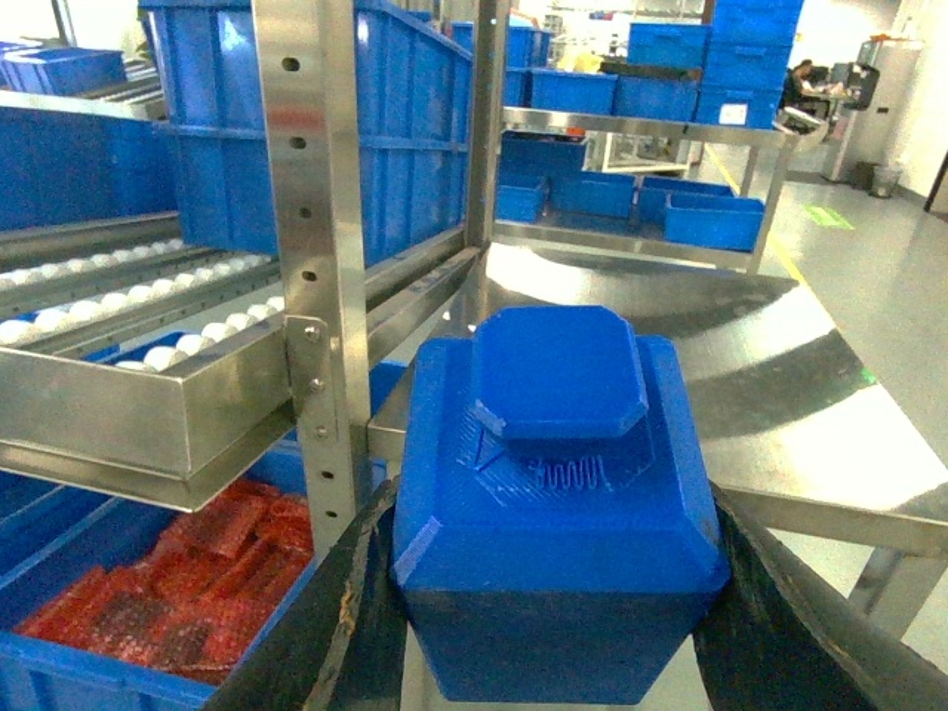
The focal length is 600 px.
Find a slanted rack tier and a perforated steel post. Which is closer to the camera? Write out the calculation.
Slanted rack tier: pixel (135, 402), depth ≈ 38.2 cm
Perforated steel post: pixel (319, 267), depth ≈ 45.6 cm
Comparison: 38.2 < 45.6
Closer: slanted rack tier
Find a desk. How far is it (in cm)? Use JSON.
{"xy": [770, 372], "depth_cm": 71.1}
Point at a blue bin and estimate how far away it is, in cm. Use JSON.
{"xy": [89, 658], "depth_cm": 60.8}
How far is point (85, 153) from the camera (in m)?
0.86
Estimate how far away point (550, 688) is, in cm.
9.6
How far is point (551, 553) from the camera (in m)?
0.07
